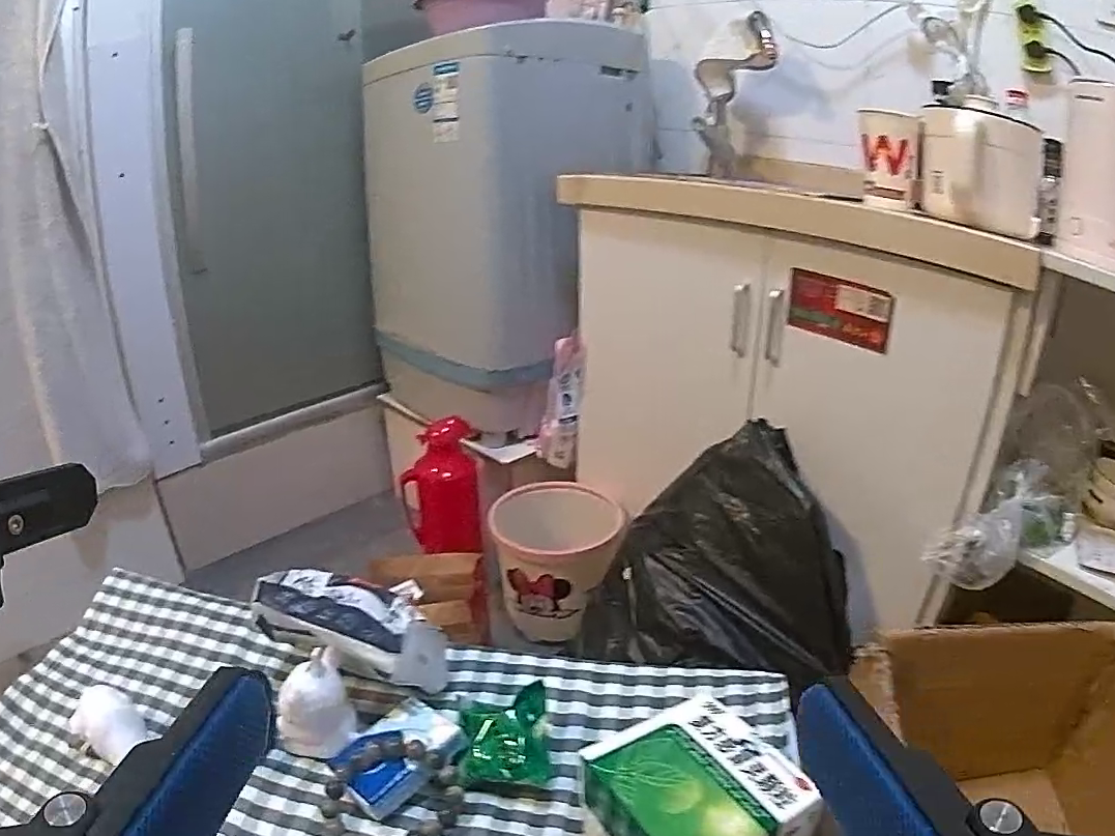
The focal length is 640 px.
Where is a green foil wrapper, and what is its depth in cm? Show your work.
Location: (509, 755)
Edges: (467, 742), (548, 733)
Apparent span = √((548 - 467)² + (742 - 733)²) = 81 px
Physical span ≈ 4.6 cm
Depth = focal length · physical span / apparent span = 640 · 4.6 / 81 = 36.3 cm
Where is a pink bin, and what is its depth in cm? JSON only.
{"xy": [469, 2], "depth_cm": 101.9}
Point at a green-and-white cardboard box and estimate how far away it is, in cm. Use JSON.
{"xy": [699, 816], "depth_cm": 23.9}
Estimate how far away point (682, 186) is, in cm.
80.4
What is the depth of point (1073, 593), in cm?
83.1
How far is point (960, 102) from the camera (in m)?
0.728
